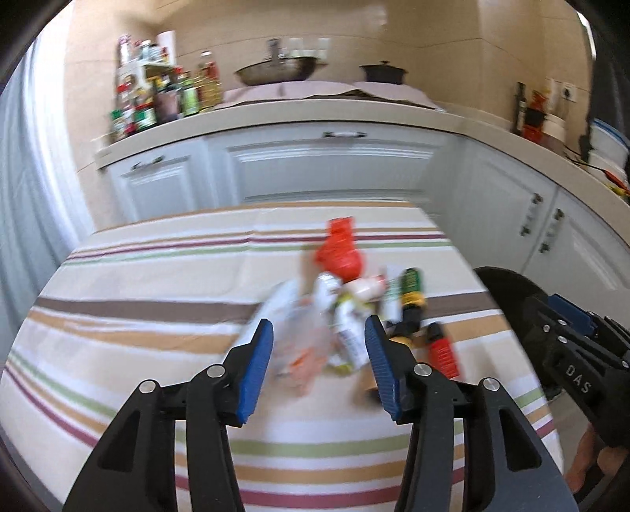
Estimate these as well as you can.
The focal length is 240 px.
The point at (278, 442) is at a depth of 14 cm.
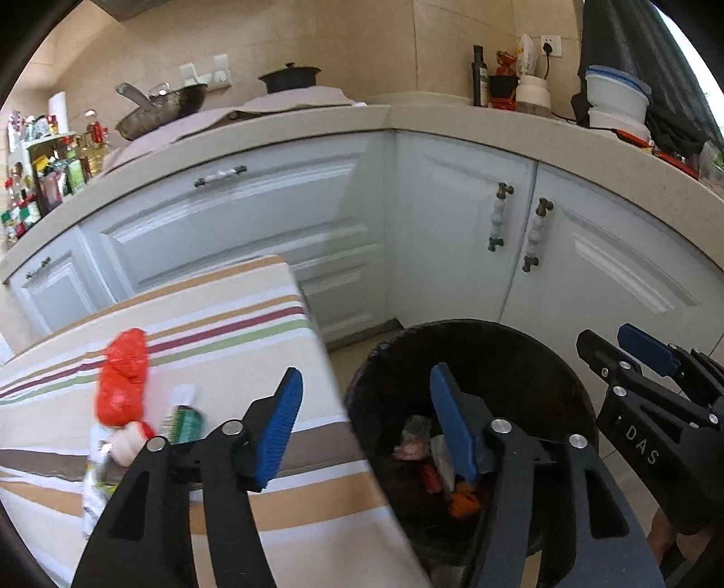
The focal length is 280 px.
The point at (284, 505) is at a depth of 12 cm.
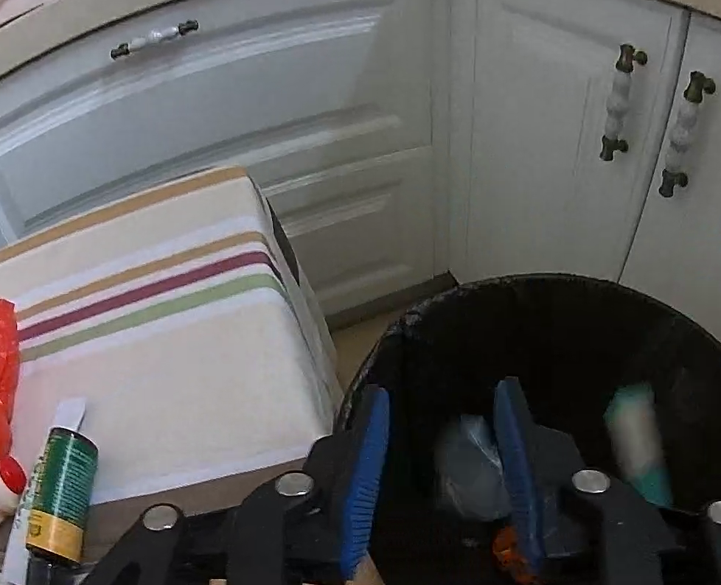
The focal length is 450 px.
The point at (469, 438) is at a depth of 34 cm.
